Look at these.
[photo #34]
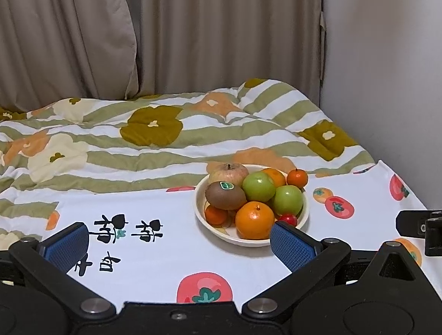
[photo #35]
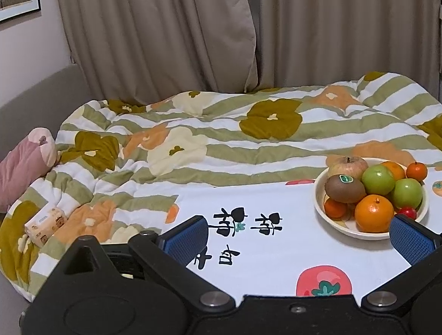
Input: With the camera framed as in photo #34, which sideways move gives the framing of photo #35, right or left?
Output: left
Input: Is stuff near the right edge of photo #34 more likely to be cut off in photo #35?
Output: yes
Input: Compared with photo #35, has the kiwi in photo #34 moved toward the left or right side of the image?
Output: left
